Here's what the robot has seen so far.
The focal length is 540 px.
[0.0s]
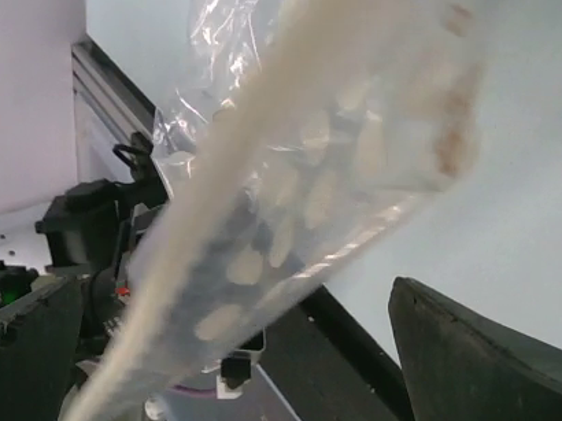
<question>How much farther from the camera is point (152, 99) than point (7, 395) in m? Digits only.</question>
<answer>0.507</answer>
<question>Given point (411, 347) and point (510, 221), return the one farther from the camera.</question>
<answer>point (510, 221)</answer>
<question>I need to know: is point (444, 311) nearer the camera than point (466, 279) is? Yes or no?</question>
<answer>Yes</answer>
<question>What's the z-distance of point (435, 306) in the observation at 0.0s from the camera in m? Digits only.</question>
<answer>0.120</answer>
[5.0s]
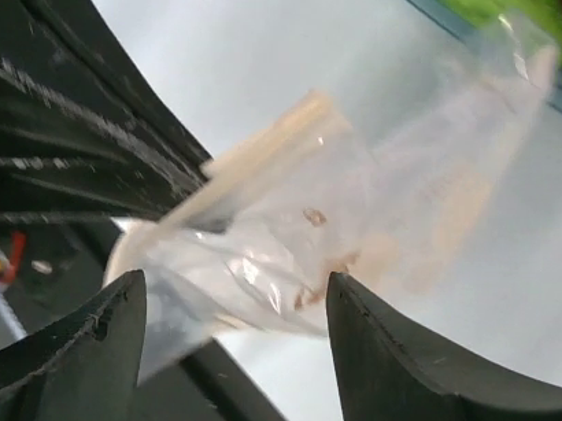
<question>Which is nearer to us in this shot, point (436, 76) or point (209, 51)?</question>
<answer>point (436, 76)</answer>
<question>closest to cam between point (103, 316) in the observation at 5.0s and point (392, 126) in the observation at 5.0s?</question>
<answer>point (103, 316) in the observation at 5.0s</answer>
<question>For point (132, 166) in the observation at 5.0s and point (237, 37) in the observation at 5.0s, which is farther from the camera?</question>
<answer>point (237, 37) in the observation at 5.0s</answer>
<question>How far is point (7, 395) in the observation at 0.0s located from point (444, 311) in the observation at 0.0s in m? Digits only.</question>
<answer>0.088</answer>
